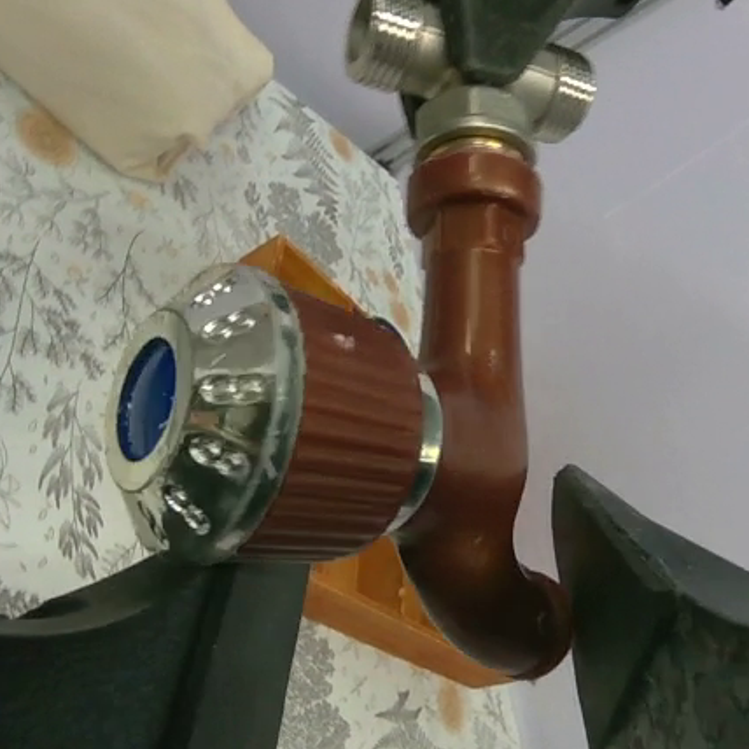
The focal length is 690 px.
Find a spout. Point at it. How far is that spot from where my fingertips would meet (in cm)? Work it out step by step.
Where the fingertips would meet: at (431, 482), depth ≈ 14.9 cm
Spout: at (473, 195), depth ≈ 13.2 cm
Ahead = object depth - fingertip depth = 13.2 - 14.9 = -1.7 cm
Right of the fingertips ≈ 0.8 cm
Down from the fingertips ≈ -5.7 cm
Total distance = √(ahead² + right² + down²) = √((-1.7)² + 0.8² + (-5.7)²) = 6.0 cm
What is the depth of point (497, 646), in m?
0.119
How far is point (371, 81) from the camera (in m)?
0.139
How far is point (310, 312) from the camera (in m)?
0.089
